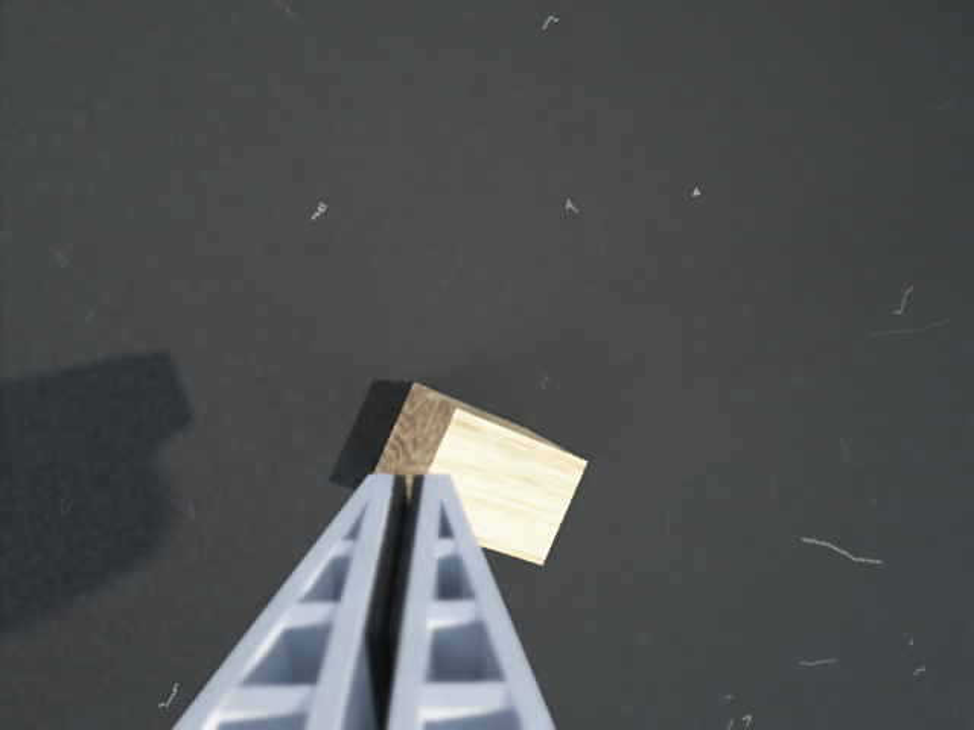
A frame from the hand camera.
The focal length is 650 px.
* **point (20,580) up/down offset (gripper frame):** 5.5 cm down.
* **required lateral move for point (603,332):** Right.
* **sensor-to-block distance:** 15.6 cm.
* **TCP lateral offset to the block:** 1.1 cm right.
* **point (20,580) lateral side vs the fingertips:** Left.
